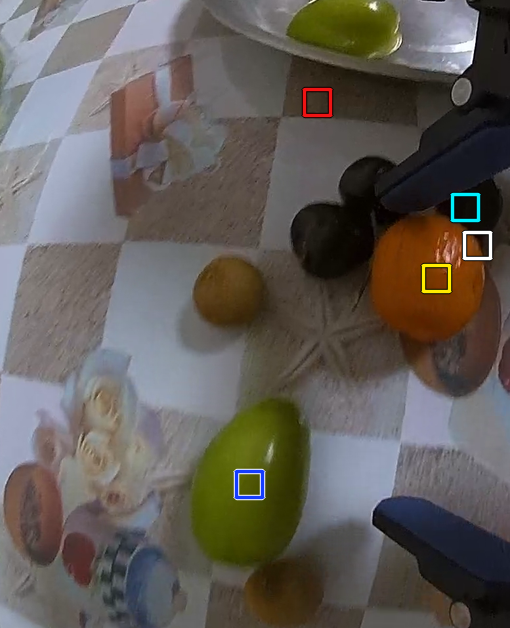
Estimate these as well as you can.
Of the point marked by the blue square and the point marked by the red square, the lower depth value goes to the point marked by the blue square.
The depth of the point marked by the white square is 12 cm.
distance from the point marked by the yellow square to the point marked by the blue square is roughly 8 cm
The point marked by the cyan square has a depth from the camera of 13 cm.
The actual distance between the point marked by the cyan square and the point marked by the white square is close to 2 cm.
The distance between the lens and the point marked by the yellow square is 11 cm.
